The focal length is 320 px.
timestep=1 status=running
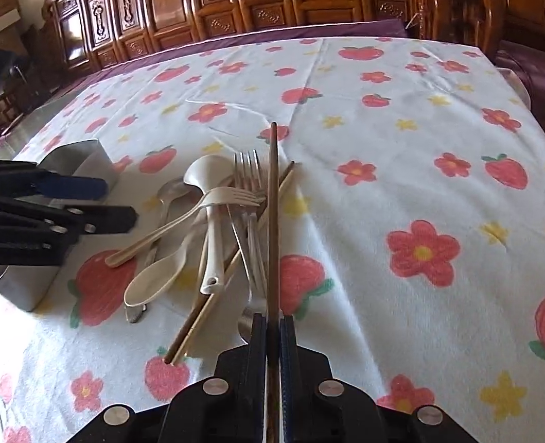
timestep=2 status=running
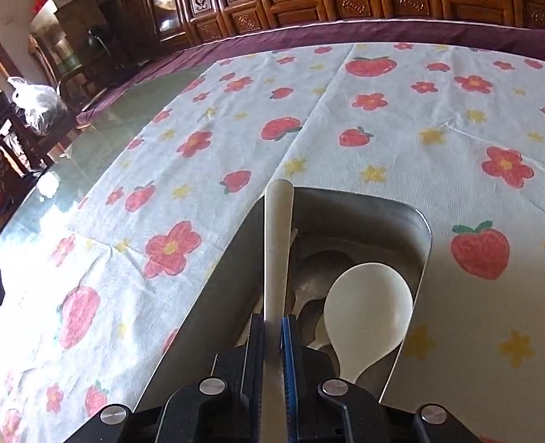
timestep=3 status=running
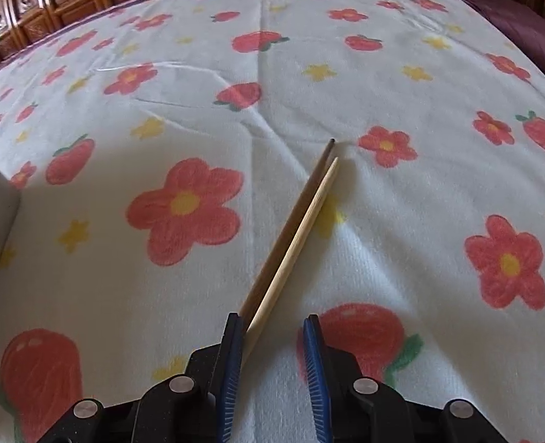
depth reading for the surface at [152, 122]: 22 centimeters
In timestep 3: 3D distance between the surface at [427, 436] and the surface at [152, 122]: 24 centimeters
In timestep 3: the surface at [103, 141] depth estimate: 21 centimeters
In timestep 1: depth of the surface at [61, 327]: 22 centimeters
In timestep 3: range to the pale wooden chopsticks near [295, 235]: 15 centimeters
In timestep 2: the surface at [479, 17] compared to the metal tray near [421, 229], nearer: The metal tray near [421, 229]
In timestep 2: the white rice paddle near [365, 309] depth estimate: 18 centimeters
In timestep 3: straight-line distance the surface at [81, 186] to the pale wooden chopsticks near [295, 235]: 15 centimeters
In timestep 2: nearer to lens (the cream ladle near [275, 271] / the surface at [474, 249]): The cream ladle near [275, 271]
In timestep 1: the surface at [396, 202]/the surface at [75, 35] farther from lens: The surface at [75, 35]
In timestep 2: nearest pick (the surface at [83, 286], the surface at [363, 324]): The surface at [363, 324]
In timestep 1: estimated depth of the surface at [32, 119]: 79 centimeters
